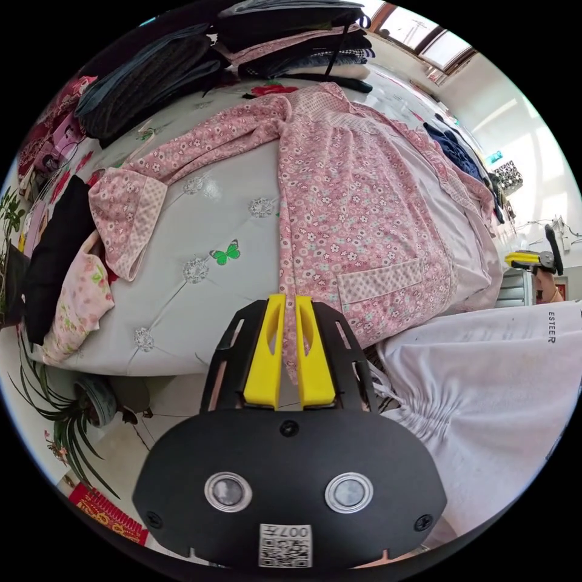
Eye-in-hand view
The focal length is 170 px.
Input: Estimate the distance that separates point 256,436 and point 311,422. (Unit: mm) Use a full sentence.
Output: The real-world distance between point 256,436 and point 311,422 is approximately 19 mm.
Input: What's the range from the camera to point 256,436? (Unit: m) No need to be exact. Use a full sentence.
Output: Measured from the camera, point 256,436 is 0.04 m away.
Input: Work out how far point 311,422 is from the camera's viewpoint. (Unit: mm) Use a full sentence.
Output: The distance between the lens and point 311,422 is 48 mm.
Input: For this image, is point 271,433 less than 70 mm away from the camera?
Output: yes
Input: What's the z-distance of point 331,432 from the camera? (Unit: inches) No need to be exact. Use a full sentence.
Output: The z-distance from the camera to point 331,432 is 2 in.
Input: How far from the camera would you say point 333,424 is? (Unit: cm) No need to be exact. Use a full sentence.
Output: The z-distance from the camera to point 333,424 is 5 cm.
